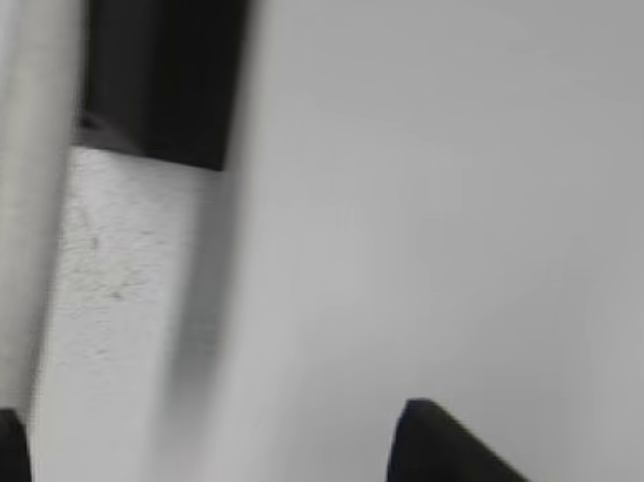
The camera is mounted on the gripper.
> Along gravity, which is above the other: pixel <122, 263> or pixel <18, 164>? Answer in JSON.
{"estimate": "pixel <18, 164>"}
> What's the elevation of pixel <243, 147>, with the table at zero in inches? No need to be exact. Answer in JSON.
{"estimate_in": 0}
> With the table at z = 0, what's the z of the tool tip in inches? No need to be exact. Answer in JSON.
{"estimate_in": 8}
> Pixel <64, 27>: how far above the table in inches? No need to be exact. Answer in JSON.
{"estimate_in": 5}
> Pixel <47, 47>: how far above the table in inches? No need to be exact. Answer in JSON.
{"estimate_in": 5}
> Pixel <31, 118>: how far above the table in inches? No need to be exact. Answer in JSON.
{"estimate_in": 6}
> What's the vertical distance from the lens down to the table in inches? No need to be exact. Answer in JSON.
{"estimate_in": 12}
